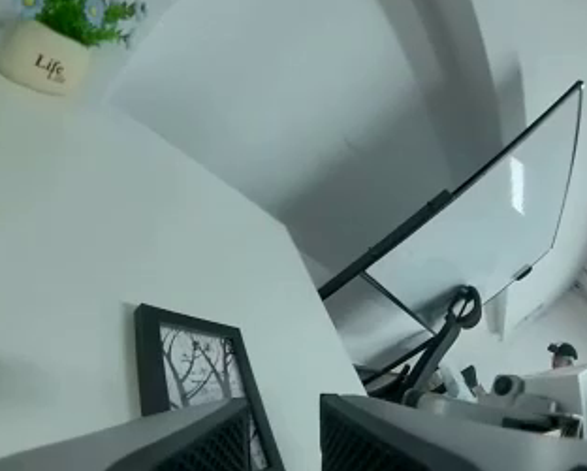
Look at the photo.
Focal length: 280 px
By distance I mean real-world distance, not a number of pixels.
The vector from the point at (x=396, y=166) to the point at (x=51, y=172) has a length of 988 millimetres.
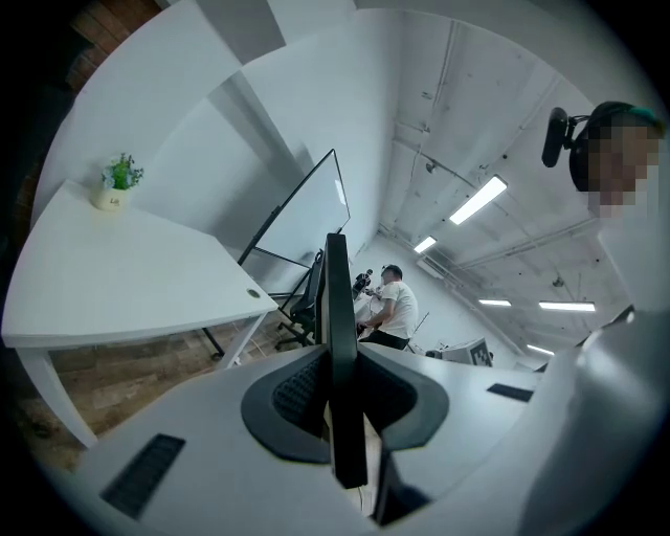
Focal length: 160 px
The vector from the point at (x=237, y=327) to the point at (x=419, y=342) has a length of 5153 millimetres.
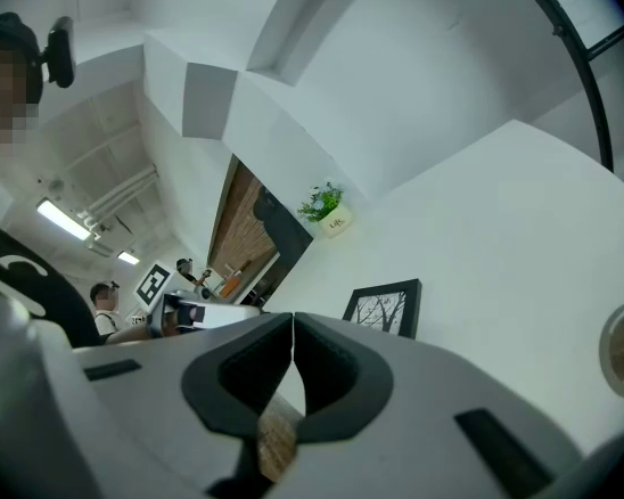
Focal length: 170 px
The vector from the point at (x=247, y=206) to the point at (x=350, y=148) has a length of 1091 millimetres.
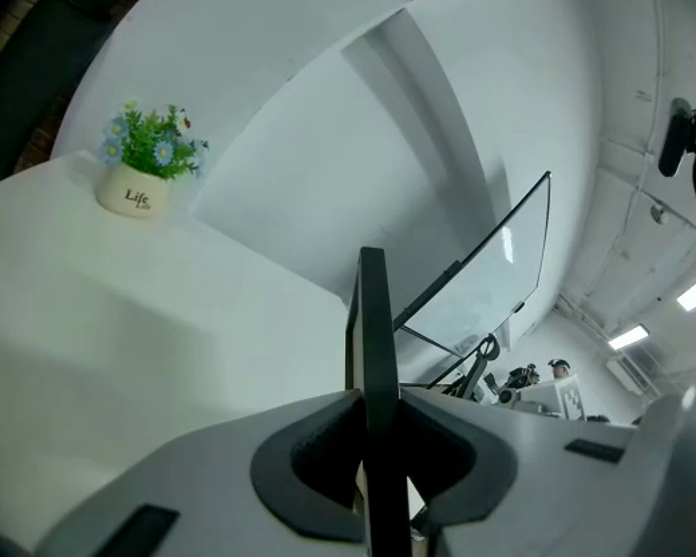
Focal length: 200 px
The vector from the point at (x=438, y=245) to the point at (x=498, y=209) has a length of 349 millimetres.
